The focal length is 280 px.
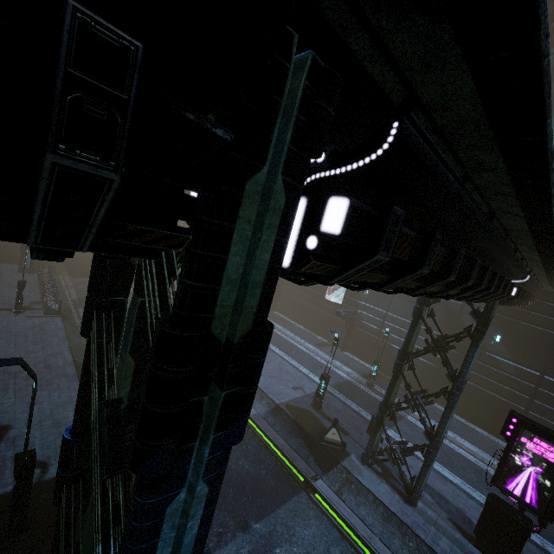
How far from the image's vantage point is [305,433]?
1630 cm

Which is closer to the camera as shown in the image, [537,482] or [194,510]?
[194,510]

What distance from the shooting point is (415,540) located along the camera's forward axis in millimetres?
11734

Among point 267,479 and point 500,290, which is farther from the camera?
point 267,479

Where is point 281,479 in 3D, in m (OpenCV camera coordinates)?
(0.24, 10.18, 13.90)

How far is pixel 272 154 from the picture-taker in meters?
2.36

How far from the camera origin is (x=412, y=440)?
59.8ft

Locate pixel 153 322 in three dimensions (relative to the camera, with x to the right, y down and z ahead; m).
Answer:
(-1.09, 0.40, 2.44)

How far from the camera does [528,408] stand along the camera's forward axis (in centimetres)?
2053

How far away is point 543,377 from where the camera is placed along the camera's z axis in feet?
65.1

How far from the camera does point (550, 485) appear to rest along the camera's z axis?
1061 centimetres

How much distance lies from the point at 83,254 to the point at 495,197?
5562cm

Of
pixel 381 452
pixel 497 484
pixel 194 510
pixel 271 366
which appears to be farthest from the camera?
pixel 271 366

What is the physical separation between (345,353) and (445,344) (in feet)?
58.5

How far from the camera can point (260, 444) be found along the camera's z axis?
1583cm

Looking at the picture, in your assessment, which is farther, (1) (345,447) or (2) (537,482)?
(1) (345,447)

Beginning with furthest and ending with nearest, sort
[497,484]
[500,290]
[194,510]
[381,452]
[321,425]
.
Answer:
[321,425]
[381,452]
[497,484]
[500,290]
[194,510]

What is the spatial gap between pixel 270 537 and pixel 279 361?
44.5 ft

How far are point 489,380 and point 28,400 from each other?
30.1 metres

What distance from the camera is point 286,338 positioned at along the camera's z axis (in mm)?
30188

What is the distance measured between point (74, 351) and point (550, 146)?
24.0 metres

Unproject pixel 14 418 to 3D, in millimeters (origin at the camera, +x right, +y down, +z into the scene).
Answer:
(-11411, 6147, 12031)

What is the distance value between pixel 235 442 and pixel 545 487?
14.8m
